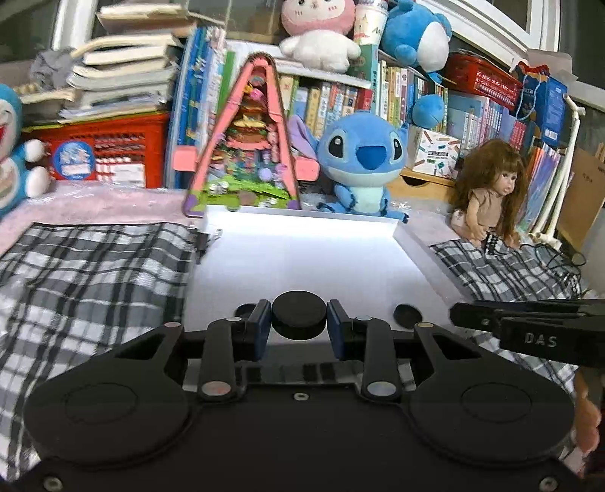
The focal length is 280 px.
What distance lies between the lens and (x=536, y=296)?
0.359m

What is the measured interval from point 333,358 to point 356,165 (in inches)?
11.26

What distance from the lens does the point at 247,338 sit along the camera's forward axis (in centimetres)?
9.3

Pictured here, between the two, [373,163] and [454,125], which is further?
[454,125]

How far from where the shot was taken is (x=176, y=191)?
1.470 ft

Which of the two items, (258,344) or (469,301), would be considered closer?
(258,344)

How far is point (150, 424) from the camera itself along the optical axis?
0.138 feet

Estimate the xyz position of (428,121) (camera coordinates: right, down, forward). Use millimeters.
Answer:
(268, -244, 512)

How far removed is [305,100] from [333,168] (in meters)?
0.180

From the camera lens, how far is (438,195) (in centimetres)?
58.2

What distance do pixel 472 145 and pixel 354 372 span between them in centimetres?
59.8

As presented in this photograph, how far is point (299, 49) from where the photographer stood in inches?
17.97

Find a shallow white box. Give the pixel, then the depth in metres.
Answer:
(302,217), 0.398 metres

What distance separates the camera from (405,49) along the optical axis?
0.450 metres

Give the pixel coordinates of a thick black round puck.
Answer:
(298, 313)

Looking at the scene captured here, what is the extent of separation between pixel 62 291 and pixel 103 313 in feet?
0.211

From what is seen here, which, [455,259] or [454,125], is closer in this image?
[455,259]

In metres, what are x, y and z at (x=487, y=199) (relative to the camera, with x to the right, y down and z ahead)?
(0.401, -0.084, 0.506)

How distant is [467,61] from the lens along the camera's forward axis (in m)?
0.498

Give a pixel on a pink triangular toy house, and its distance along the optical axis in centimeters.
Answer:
[246, 144], 38.3 centimeters

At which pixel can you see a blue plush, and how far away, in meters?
[363,159], 0.402 meters
